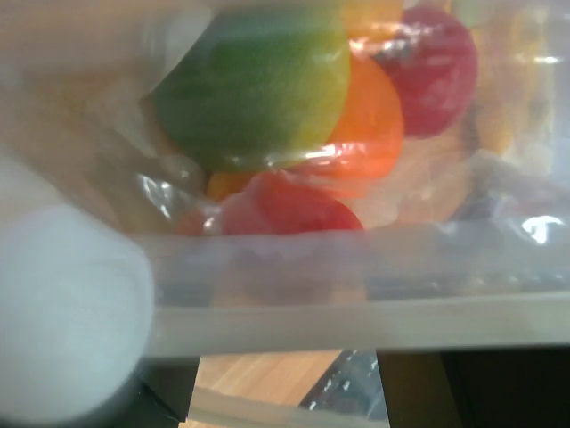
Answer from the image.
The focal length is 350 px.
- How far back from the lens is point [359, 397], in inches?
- Approximately 11.4 in.
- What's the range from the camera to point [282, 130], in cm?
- About 13.0 cm from the camera.
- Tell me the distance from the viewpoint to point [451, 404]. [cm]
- About 6.6 cm.
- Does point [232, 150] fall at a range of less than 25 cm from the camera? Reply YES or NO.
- YES
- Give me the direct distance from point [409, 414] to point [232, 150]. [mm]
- Best guess: 102 mm.
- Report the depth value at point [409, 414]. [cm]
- Estimated at 8.8 cm.
